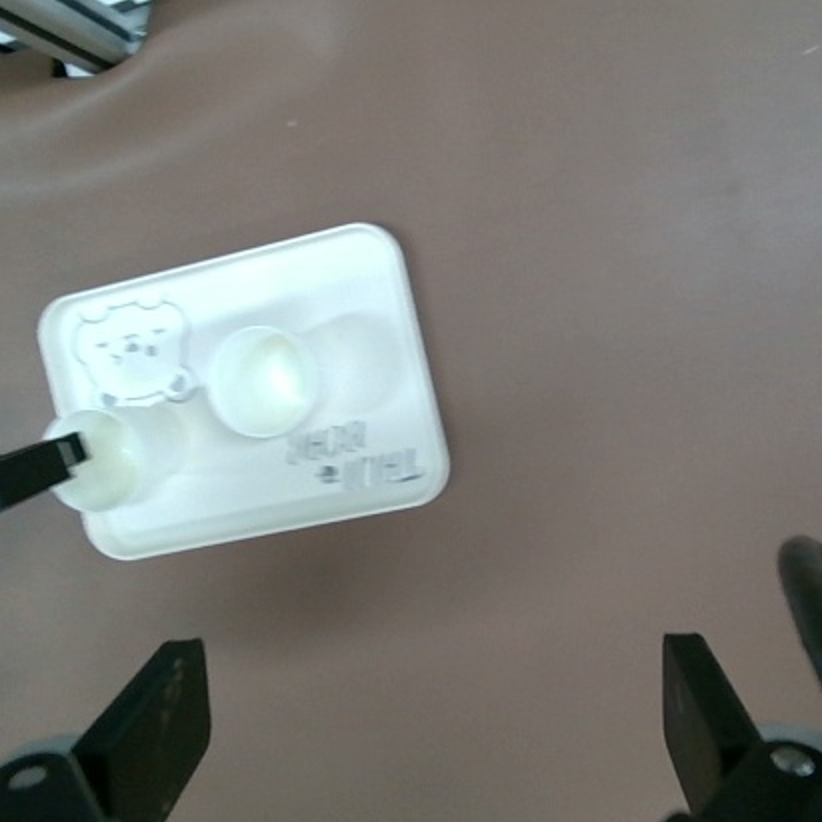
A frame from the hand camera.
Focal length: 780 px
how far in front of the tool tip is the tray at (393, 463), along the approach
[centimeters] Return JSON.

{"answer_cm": 43.3}

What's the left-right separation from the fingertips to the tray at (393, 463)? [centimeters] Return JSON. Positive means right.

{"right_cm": -5.6}

